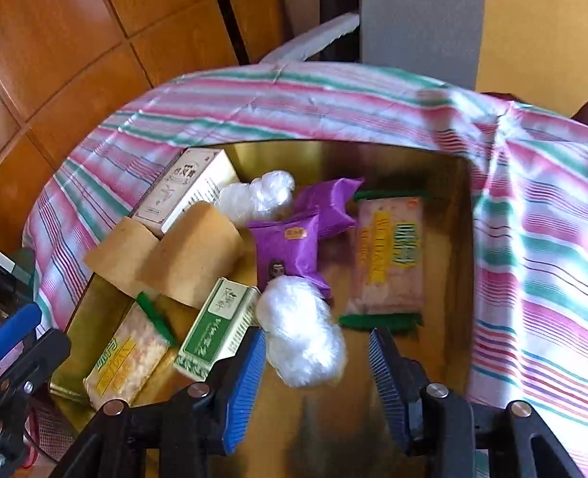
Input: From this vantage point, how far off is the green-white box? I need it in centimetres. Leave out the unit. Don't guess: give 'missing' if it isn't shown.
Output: 17.4
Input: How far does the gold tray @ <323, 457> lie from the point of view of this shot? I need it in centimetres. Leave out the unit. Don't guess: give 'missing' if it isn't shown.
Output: 14.4
